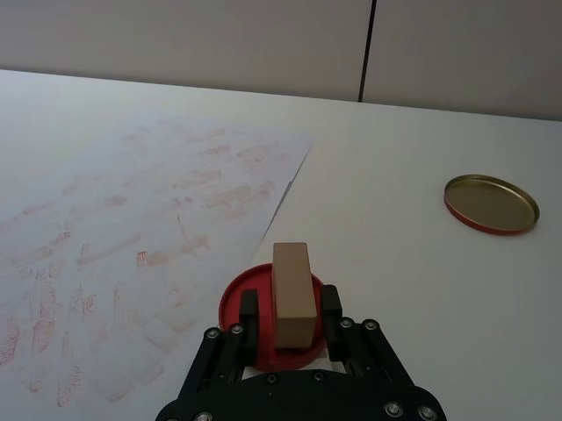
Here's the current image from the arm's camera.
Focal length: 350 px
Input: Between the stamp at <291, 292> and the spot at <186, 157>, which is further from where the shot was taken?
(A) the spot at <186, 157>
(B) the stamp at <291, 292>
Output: (A)
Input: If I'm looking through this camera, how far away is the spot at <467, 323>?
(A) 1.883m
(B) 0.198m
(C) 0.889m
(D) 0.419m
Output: (B)
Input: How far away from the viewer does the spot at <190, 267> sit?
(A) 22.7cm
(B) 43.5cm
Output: (A)
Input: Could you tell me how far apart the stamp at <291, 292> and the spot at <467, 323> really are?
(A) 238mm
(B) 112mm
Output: (B)
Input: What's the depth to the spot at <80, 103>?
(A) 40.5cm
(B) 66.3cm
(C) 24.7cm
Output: (A)
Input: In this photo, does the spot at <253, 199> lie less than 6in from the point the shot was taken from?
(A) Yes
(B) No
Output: (B)
